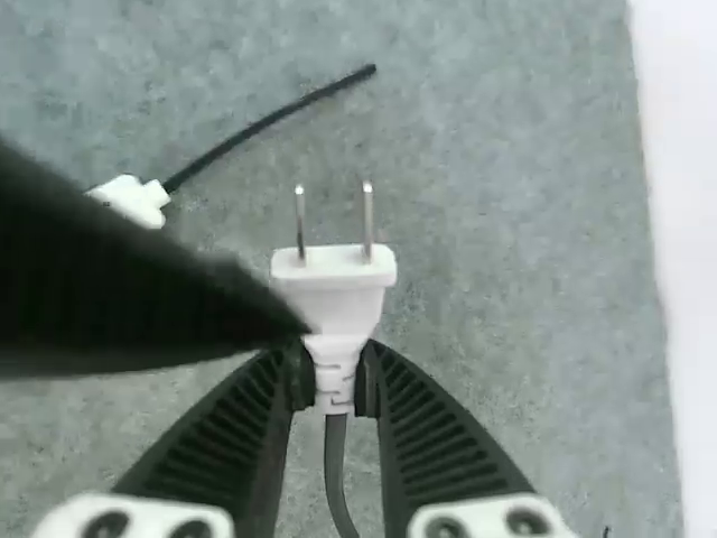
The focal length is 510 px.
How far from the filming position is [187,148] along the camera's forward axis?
261 millimetres

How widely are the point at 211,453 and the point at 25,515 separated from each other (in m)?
0.240

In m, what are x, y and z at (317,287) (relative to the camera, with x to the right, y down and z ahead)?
(-0.007, 0.005, 0.108)

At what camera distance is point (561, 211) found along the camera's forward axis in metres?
0.369

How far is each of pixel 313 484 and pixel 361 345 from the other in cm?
23.4

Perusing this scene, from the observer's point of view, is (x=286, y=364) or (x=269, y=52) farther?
(x=269, y=52)

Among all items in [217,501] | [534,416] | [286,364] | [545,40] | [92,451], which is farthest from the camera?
[534,416]

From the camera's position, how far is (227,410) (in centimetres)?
9.9

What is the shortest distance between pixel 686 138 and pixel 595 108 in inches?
2.57

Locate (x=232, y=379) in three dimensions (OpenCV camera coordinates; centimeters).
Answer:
(-2.6, 2.5, 10.9)

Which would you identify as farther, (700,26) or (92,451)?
(700,26)

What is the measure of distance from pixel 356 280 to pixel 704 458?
45.5 cm

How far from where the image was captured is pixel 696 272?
38.3cm

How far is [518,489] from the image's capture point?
0.084m

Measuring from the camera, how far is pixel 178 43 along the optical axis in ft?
0.840

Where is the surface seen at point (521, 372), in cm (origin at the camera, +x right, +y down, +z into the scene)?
(12.5, 8.2, 37.8)

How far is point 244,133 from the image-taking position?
0.273 m

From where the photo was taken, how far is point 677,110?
360 millimetres

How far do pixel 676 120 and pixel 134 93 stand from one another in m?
0.355

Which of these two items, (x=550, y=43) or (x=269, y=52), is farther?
(x=550, y=43)

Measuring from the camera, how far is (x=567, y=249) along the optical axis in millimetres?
377

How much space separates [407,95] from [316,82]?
59 mm

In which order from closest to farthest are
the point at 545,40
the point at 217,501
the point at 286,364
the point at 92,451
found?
the point at 217,501 < the point at 286,364 < the point at 92,451 < the point at 545,40
